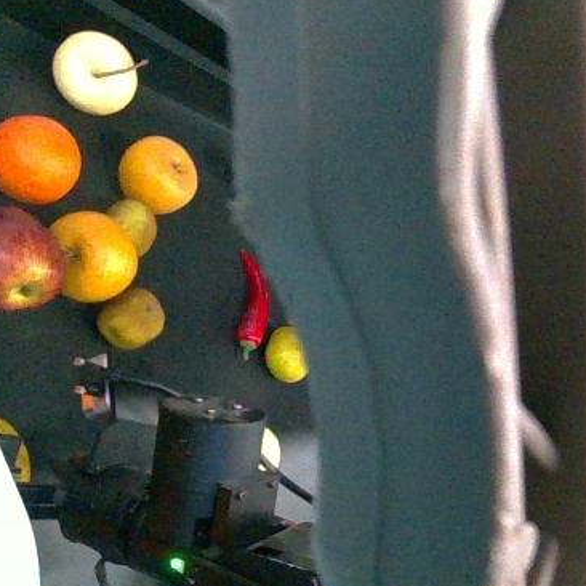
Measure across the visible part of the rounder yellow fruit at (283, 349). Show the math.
Actual size ≈ 6.7 cm
Edge pixels: (278, 329), (291, 382)
Size in the image = √((291 - 278)² + (382 - 329)²) = 55 px
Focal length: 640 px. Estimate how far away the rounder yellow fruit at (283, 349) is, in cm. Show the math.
Depth = focal length × actual size / size in the image = 640 × 6.7 / 55 = 78.0 cm
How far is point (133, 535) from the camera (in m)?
0.367
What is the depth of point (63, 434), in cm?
53.1
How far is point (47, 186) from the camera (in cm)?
55.6
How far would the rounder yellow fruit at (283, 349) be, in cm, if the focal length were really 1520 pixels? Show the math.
Depth = focal length × actual size / size in the image = 1520 × 6.7 / 55 = 185.2 cm
